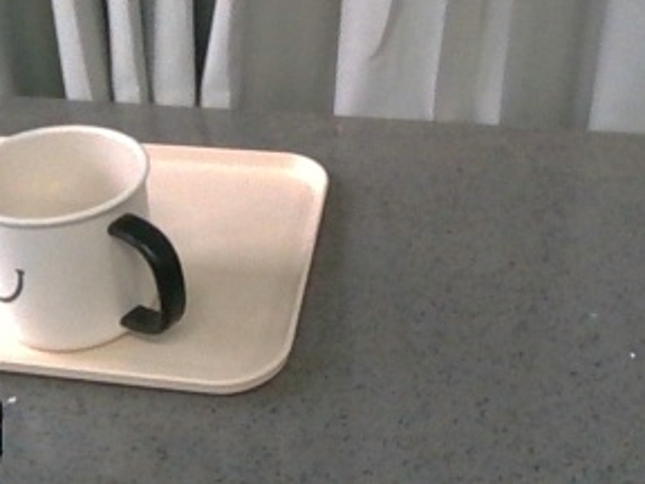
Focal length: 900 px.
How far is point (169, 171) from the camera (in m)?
0.613
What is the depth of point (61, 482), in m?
0.391
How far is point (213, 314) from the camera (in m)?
0.483
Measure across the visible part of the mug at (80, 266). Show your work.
Real span ≈ 12.1 cm
Edge pixels: (39, 130), (103, 342)
Span in the image = sqrt((103 - 39)^2 + (342 - 130)^2) = 221 px
